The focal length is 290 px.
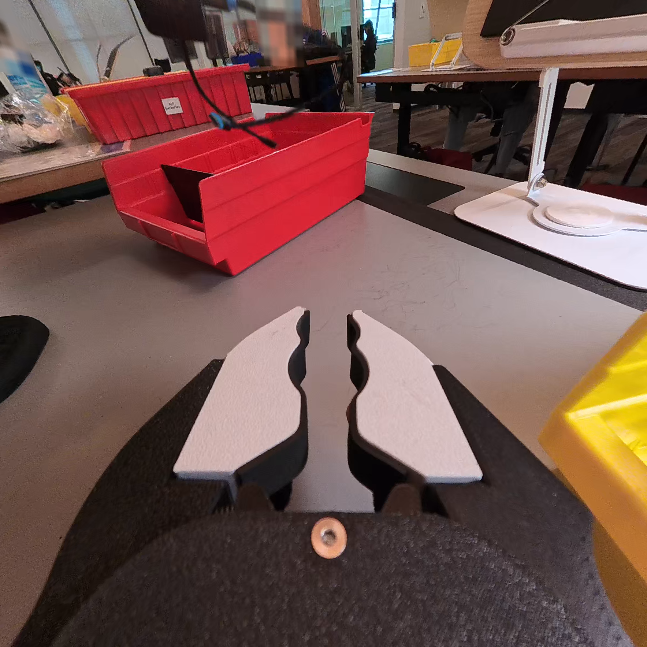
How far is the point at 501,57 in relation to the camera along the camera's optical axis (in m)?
0.286

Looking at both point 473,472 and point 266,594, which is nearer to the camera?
point 266,594

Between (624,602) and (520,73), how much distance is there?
174.3 cm

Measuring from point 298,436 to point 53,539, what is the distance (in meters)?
0.188

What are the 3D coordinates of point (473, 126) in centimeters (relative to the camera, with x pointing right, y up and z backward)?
(172.4, 225.5, -342.2)

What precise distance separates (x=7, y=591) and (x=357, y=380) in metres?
0.204

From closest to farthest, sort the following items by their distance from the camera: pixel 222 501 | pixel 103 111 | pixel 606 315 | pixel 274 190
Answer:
pixel 222 501 → pixel 606 315 → pixel 274 190 → pixel 103 111

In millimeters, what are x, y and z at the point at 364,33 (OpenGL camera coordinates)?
(627, 4447, -4665)

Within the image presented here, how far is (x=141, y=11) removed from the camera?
296 millimetres

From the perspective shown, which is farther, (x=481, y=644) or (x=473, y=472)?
(x=473, y=472)

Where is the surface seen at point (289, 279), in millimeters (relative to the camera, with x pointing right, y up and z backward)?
(-37, 45, -318)

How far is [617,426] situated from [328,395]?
15.0 cm

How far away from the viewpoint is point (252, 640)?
0.038m

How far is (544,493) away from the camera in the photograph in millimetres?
59

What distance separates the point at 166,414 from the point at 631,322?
30.8cm

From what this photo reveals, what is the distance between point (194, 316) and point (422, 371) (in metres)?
0.254

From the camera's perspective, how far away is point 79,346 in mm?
278

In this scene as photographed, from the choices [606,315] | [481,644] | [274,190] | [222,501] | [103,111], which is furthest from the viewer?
[103,111]

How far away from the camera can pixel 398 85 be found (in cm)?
184.4

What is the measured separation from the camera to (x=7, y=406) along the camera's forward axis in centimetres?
23.3

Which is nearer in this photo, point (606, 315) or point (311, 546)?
point (311, 546)

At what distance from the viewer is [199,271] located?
35.5 cm

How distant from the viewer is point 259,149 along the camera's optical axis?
1.691 ft
